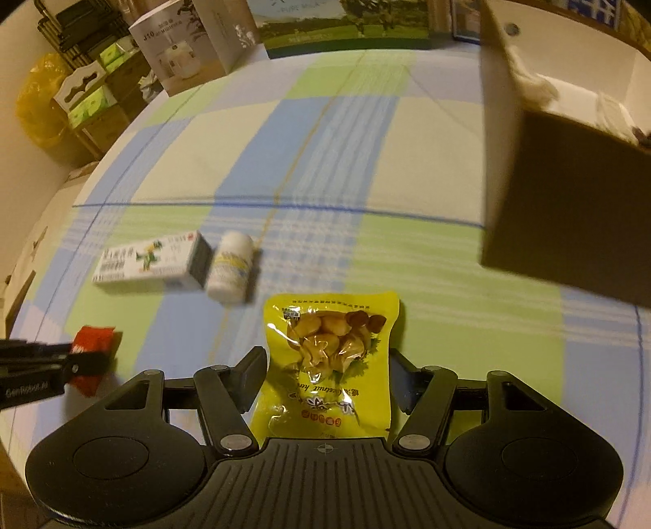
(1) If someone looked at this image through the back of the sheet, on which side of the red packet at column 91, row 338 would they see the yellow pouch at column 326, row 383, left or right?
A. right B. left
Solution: B. left
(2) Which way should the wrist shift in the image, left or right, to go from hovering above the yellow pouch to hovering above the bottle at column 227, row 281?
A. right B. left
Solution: B. left
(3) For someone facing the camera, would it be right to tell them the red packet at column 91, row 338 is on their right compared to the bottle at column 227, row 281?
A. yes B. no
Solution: A. yes
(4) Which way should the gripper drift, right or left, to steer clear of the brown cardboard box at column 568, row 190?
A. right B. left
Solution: B. left
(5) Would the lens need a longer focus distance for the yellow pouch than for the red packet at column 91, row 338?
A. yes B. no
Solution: B. no
